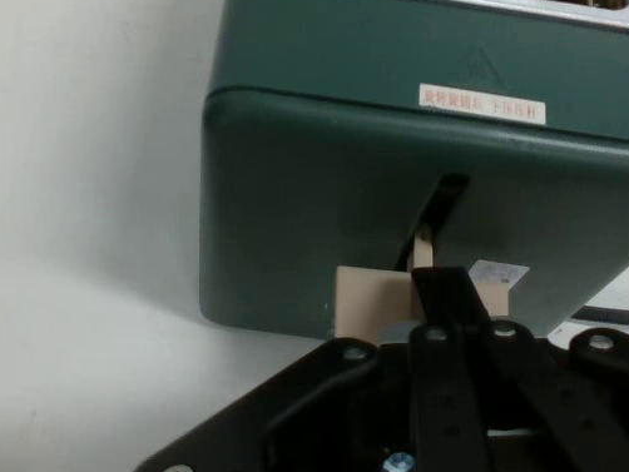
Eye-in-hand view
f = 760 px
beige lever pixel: (x=375, y=304)
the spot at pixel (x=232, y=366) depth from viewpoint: 303 mm
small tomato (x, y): Not in frame
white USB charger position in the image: Not in frame
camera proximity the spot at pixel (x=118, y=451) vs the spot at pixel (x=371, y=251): The spot at pixel (x=371, y=251)
